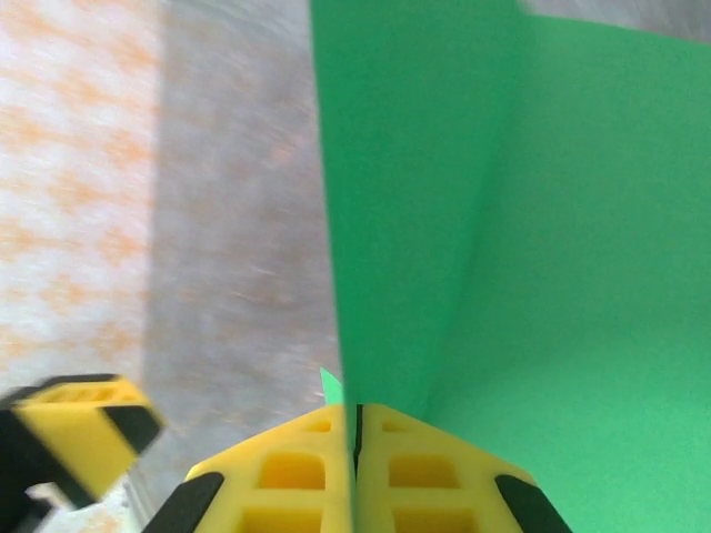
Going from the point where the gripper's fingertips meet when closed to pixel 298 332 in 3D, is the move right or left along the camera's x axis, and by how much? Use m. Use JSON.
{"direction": "left", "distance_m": 0.040}

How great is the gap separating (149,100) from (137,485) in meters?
0.57

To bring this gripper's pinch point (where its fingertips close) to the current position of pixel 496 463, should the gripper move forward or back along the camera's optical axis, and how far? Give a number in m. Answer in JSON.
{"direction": "back", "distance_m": 0.027}

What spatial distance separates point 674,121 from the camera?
0.12 meters

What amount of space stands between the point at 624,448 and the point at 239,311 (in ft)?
0.94

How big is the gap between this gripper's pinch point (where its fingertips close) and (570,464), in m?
0.08

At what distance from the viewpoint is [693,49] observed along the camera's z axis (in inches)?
4.63

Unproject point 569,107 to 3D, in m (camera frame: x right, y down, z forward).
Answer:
(0.069, -0.051, 0.142)

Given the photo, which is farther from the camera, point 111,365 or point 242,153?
point 111,365

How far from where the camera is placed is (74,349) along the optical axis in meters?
0.61

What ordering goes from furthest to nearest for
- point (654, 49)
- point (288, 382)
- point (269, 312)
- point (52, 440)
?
point (269, 312) > point (288, 382) > point (52, 440) > point (654, 49)

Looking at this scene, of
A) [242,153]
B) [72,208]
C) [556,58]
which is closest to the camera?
[556,58]

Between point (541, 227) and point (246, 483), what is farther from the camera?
point (541, 227)

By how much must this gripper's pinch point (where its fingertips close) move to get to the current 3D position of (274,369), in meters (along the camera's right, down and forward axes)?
(-0.059, 0.038, 0.205)

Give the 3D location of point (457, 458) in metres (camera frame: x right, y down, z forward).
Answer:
(0.015, 0.031, 0.068)

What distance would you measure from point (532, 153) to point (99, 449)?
21.9 cm

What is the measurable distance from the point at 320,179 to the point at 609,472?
0.20 m

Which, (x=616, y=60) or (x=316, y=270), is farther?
(x=316, y=270)

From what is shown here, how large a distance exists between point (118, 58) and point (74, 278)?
326mm

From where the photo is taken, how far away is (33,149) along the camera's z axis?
0.57 metres

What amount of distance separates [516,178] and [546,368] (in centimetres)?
6.6

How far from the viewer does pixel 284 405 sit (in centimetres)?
28.7

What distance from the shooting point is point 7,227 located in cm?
56.1

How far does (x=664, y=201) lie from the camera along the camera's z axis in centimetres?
12.1

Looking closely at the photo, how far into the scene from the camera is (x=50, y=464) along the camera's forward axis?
0.20m

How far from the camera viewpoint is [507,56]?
15.8 centimetres

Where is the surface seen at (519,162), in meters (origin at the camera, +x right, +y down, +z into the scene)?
(0.056, -0.036, 0.153)
